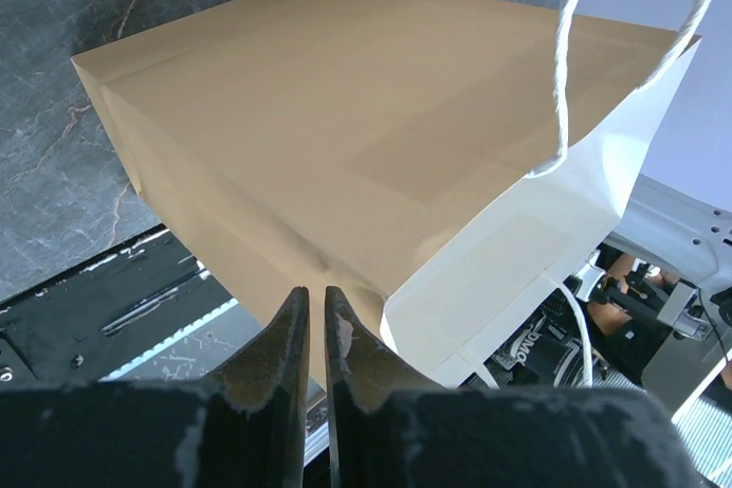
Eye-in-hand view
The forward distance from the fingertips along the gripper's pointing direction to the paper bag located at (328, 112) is 4 inches.
